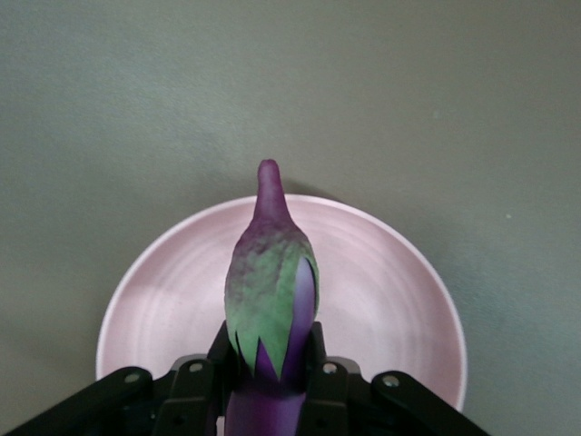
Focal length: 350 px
Tell me how far into the scene the point at <316, 142> sits, measured from the camera. (Unit: cm)
20.2
Along the viewing direction, how far away is the plate seen at <380, 282>? (Unit: cm)
20.1
When you look at this picture and think about how far things are from the camera, which would you say is nearer, the point at <135, 160> or the eggplant seen at <270, 300>?
eggplant seen at <270, 300>
